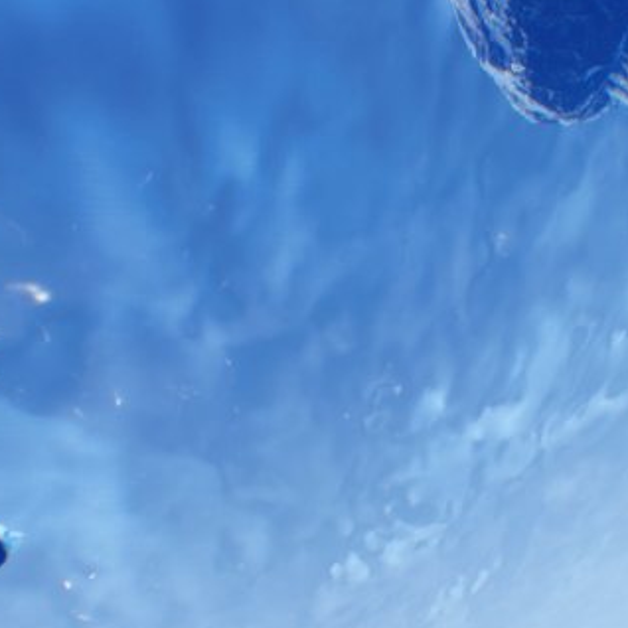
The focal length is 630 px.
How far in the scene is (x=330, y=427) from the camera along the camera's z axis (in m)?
14.4

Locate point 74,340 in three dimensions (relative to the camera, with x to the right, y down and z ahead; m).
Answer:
(-3.68, 0.48, 10.78)

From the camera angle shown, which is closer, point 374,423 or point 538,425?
point 374,423

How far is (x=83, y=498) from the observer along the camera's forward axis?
43.0ft

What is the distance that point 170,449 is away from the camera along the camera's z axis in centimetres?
1307

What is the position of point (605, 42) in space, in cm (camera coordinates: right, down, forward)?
(287, -264, 599)

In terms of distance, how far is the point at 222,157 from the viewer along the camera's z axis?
967 cm

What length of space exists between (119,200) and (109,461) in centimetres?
552

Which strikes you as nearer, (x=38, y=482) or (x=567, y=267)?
(x=38, y=482)

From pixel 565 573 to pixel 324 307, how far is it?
23.0 m

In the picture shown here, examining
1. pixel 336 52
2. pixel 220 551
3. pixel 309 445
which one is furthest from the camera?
pixel 220 551

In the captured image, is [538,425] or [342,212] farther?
[538,425]

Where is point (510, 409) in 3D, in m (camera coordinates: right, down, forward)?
(5.51, 2.69, 16.75)

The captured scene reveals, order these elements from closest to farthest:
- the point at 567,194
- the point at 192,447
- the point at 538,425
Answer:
the point at 567,194 < the point at 192,447 < the point at 538,425

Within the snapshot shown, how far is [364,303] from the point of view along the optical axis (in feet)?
40.6

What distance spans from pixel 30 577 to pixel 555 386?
13440 mm

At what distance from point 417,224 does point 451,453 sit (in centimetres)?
800

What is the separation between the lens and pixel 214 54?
878 centimetres

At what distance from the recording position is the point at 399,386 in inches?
566

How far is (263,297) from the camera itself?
1149 cm

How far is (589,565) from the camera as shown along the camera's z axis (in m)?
28.2

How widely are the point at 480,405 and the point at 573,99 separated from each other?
35.5 feet

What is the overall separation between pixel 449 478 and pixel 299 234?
10.2 meters
